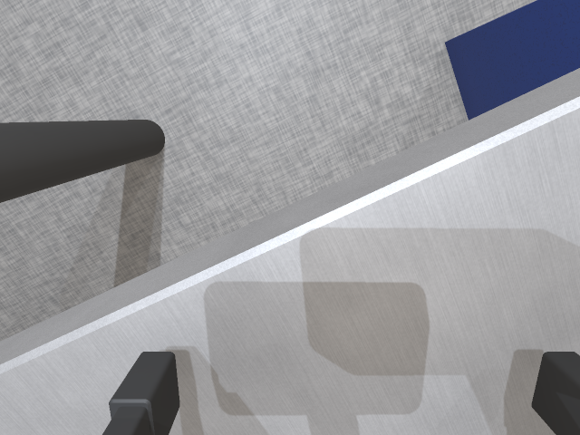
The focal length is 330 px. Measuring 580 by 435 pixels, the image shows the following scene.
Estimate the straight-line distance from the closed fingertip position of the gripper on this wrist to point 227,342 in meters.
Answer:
0.037

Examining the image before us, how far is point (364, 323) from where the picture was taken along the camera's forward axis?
0.315 ft

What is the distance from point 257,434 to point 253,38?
83.4 centimetres

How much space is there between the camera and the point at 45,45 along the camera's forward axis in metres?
0.772

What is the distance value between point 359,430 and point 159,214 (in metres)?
0.876

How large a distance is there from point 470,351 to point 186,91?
846mm

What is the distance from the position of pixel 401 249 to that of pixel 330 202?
0.023 m

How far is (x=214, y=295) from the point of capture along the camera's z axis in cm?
9.2

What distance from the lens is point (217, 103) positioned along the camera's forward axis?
0.819 meters

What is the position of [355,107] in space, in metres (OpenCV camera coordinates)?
(0.163, -0.273, 0.830)

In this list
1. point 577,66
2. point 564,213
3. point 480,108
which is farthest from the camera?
point 480,108

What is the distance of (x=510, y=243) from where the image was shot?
0.090m

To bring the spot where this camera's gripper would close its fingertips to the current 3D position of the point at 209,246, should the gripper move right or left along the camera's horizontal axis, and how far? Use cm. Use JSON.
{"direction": "left", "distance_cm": 4.5}

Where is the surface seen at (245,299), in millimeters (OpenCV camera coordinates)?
(-12, 23, 93)

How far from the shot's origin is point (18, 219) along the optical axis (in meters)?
0.890

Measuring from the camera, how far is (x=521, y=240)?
0.294 ft

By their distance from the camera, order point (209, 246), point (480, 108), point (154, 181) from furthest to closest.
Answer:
point (154, 181), point (480, 108), point (209, 246)

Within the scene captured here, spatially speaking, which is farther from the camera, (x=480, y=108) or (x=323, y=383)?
(x=480, y=108)

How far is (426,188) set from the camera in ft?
0.278

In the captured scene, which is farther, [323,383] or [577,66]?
[577,66]

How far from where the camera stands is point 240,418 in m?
0.105

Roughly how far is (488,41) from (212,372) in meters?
0.784

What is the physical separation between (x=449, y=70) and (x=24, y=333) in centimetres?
93.2

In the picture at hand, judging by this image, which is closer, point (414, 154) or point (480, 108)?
point (414, 154)

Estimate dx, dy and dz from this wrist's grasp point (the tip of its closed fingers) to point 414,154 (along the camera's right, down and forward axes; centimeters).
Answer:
(2.0, -6.2, 1.1)

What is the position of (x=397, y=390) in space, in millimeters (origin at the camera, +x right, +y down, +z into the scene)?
(33, 53, 103)
